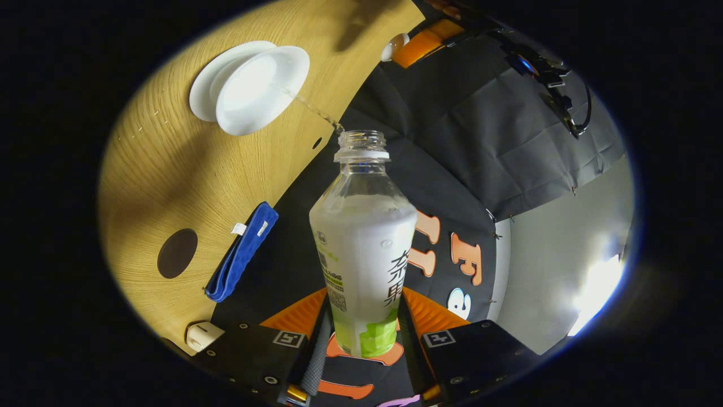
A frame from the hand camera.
which is nearer, the spot at (414, 130) or the spot at (273, 260)
Answer in a sentence.
Depth-wise, of the spot at (414, 130) and the spot at (273, 260), the nearer is the spot at (273, 260).
Camera-wise, the spot at (253, 113) or the spot at (422, 117), which is closer? Answer in a sentence.
When the spot at (253, 113) and the spot at (422, 117) are compared by distance to the camera, the closer is the spot at (253, 113).
If I'm looking through this camera, how far away is the spot at (218, 193), in millimetres? Answer in a sentence.
The range from the camera to the spot at (218, 193) is 205 mm.
Pick the nearer of the spot at (265, 100) and the spot at (423, 181). Answer in a sentence.
From the camera's viewpoint, the closer of the spot at (265, 100) and the spot at (423, 181) is the spot at (265, 100).
Checking: how far is the spot at (423, 181) from the spot at (265, 100), in millimetres? Answer in a sentence.
Measured point to point, the spot at (423, 181) and the spot at (265, 100) are 817 mm apart.
